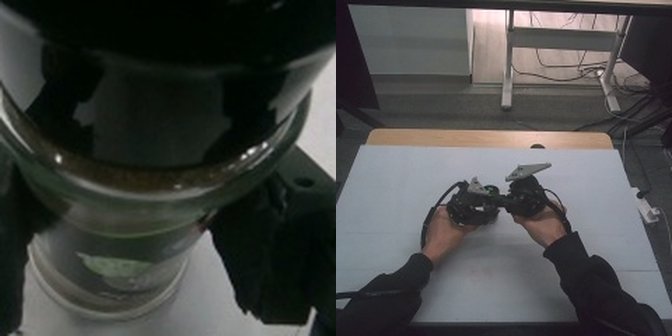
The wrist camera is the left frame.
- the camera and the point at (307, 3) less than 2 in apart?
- Yep
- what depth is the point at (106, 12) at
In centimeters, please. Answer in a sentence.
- The depth of the point at (106, 12) is 3.1 cm.
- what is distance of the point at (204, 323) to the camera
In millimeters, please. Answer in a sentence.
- Measured from the camera, the point at (204, 323) is 128 mm away.
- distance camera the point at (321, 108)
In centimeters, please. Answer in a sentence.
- The camera sees the point at (321, 108) at a depth of 16.5 cm.
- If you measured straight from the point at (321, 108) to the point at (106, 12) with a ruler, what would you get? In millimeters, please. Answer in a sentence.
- The vector from the point at (321, 108) to the point at (106, 12) has a length of 143 mm.
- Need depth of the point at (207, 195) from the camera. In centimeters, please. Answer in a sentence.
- The estimated depth of the point at (207, 195) from the camera is 5.3 cm.
